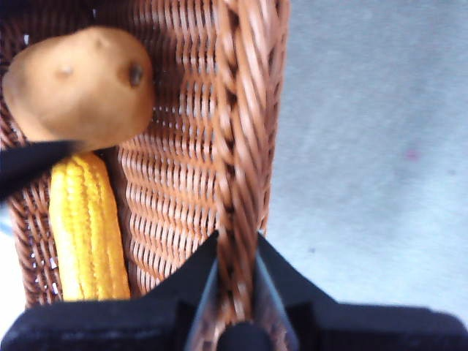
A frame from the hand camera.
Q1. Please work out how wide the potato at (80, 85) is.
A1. 2.8 inches

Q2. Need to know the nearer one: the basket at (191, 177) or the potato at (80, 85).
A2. the potato

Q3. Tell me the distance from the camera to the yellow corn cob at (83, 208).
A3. 8.0 inches

